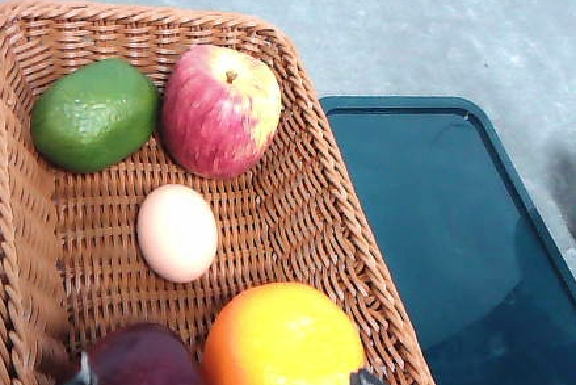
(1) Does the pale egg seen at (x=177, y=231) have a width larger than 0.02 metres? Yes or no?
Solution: yes
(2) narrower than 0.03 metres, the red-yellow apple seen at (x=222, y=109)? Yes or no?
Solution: no
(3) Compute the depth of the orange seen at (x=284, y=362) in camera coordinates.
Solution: around 0.269 metres
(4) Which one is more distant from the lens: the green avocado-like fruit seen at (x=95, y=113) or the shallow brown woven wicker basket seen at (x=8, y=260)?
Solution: the green avocado-like fruit
